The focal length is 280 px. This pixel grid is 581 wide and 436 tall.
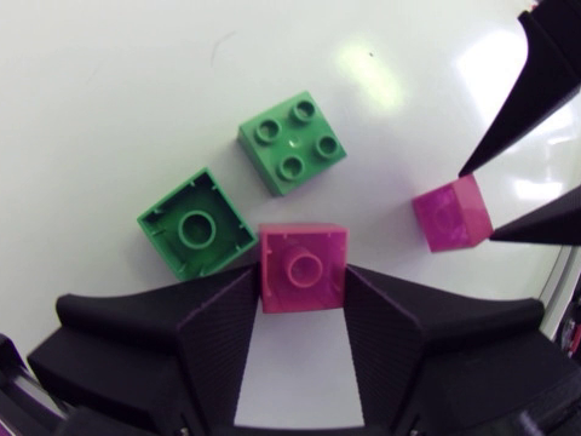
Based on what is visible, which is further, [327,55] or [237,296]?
[327,55]

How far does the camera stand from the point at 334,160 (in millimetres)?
101

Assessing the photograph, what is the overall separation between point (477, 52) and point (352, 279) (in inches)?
7.95

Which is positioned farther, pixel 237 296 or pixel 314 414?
pixel 314 414

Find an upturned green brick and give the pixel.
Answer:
(197, 227)

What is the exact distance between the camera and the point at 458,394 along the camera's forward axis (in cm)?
3.1

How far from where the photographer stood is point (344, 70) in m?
0.122

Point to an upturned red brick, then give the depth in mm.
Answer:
[304,257], 95 mm

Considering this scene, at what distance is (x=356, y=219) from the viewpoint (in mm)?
126

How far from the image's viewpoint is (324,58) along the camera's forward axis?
119mm

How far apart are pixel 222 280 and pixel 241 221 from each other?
22 mm

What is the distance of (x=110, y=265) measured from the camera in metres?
0.101

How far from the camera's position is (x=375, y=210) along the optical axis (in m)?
0.129

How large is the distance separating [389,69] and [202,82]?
98 millimetres

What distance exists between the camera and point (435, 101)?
13.7 cm

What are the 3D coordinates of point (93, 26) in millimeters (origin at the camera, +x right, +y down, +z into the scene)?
(-105, -97, 89)

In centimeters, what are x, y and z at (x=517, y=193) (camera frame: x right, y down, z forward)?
(17.8, -1.6, 16.2)

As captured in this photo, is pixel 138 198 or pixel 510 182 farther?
pixel 510 182

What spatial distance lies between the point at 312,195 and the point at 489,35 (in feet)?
0.739
